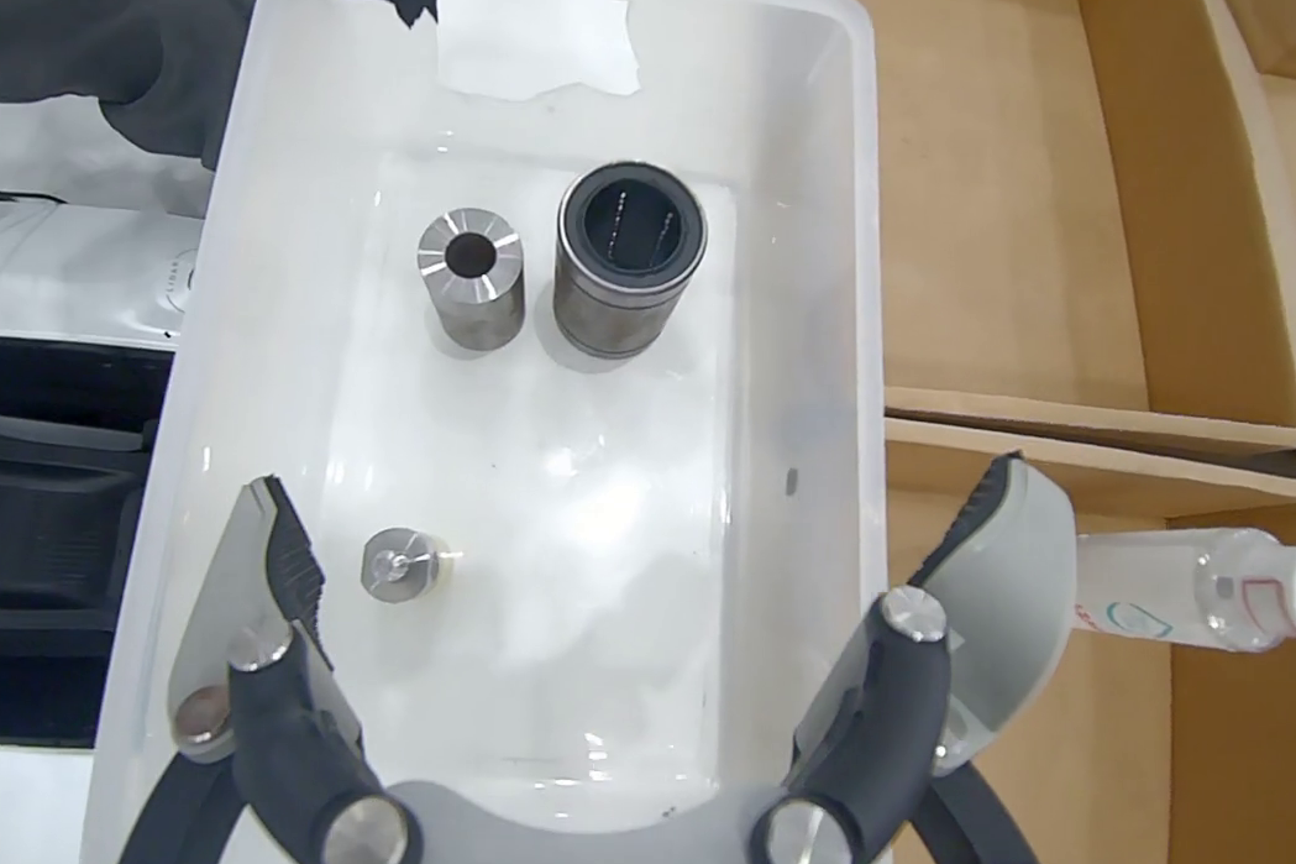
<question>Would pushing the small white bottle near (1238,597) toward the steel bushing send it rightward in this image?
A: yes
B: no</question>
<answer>B</answer>
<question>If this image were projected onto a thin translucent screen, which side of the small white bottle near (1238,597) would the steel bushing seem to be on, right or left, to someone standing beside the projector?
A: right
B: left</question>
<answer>B</answer>
